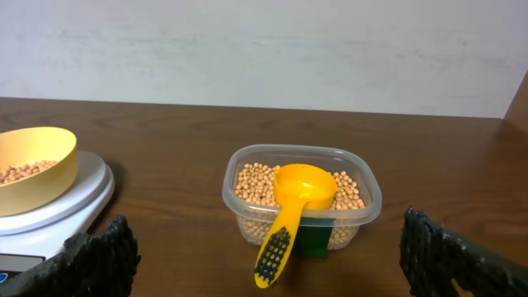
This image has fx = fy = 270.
How far should the end effector advance along its axis to be level with the scale seen at <67, 202> in cm? 16.5
How far should the end effector advance along its axis to be level with the yellow scoop seen at <290, 214> in cm? 11.5
How far sideways must you move the gripper to be aligned with the scale seen at <67, 202> in cm? Positive means right. -21.3
